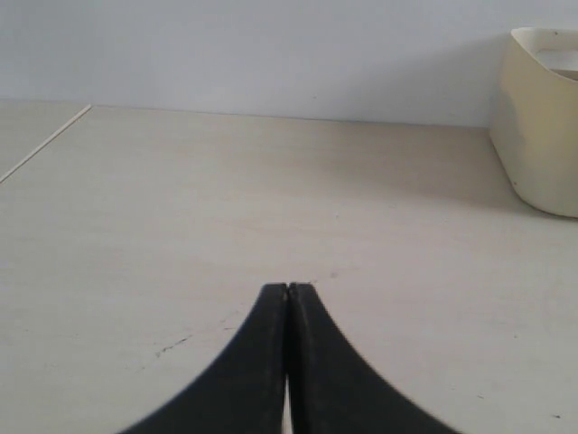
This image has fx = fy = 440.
Q1. Depth of the surface at (475, 191) from the viewer? Roughly is fine.
A1. 0.52 m.

Q2. Is the surface at (263, 62) nearer than 1 m to the camera or not? (yes/no)
A2. Yes.

Q3. Which is farther out, the surface at (115, 146) or the surface at (302, 282)?
A3. The surface at (115, 146).

Q4. What is the true 3D distance from the surface at (495, 295) to the surface at (345, 69)? Roughly is fine.
A4. 0.39 m.

